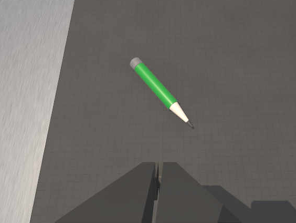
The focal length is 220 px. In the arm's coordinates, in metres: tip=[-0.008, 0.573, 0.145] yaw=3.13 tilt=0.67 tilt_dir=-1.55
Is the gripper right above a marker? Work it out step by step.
Marker: pixel (159, 88)
Where the gripper would land if it went straight down: (171, 179)
Gap right in the image: about -0.018 m
Gap up in the image: about 0.118 m
Image right, in the arm's axes = (cos(yaw), sin(yaw)) = (cos(3.13), sin(3.13)) = (-1.000, 0.012)
Image up, in the arm's axes = (-sin(yaw), cos(yaw)) = (-0.012, -1.000)
Move = gap right * image right + gap up * image up = -0.018 * (-1.000, 0.012) + 0.118 * (-0.012, -1.000) = (0.017, -0.118) m
New position = tip + move = (-0.008, 0.573) + (0.017, -0.118) = (0.009, 0.455) m
Length of the move = sqrt(0.017^2 + (-0.118)^2) = 0.119 m
Lined up (within 0.02 m)? 0.119 >= 0.02, so no
